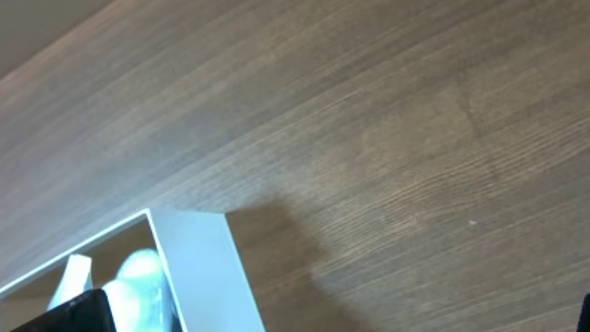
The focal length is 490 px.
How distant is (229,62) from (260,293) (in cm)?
22.8

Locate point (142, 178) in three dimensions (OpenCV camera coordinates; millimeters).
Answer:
(-153, 12, 522)

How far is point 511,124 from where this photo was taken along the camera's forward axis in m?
0.373

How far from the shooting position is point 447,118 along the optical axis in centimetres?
39.6

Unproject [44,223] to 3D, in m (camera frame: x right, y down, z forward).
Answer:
(-0.270, 0.061, 0.570)

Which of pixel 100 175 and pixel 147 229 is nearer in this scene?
pixel 147 229

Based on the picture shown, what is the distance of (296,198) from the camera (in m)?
0.445

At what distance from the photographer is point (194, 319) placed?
14.44 inches

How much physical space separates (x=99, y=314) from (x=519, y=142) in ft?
1.150

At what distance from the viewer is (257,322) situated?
0.437 metres

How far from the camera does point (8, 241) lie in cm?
58.9

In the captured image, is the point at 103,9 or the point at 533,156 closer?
the point at 533,156

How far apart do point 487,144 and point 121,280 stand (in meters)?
0.294

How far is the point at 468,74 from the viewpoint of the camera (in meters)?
0.393

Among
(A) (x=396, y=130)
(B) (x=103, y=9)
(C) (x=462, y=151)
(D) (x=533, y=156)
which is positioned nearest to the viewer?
(D) (x=533, y=156)

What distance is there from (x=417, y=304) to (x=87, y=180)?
37.3 cm

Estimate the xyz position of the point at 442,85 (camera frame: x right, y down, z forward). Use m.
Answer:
(0.127, -0.069, 0.401)

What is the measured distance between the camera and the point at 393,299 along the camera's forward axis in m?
0.396

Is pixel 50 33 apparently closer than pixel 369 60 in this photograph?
No

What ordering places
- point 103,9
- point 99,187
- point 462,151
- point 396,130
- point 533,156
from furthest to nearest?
point 103,9
point 99,187
point 396,130
point 462,151
point 533,156

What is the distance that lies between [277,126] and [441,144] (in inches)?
6.15

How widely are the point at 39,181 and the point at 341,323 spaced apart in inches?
15.08

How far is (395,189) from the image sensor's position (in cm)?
40.8
